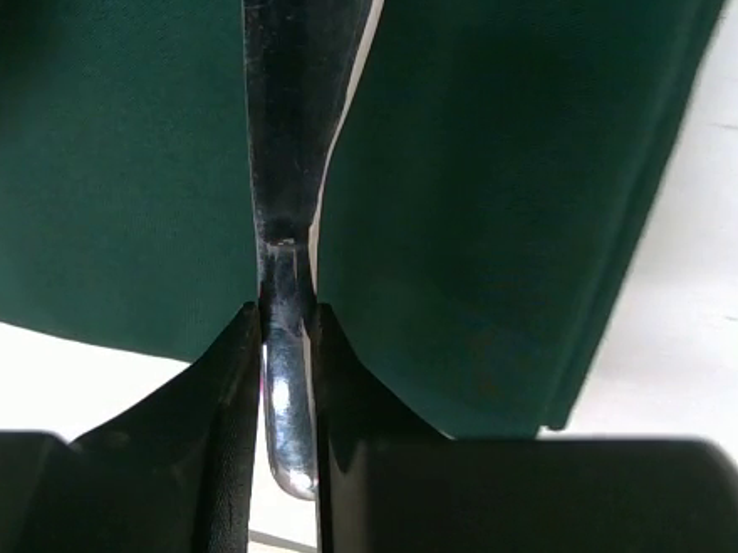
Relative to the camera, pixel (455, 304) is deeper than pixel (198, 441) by 11.6 cm.
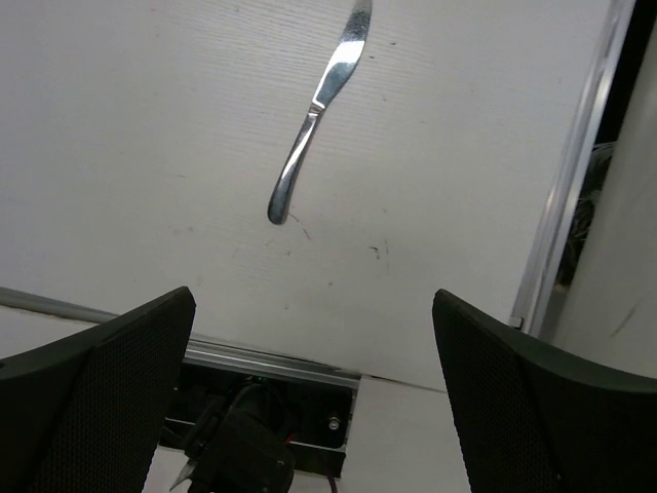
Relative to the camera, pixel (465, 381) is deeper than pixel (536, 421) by 3.8 cm.
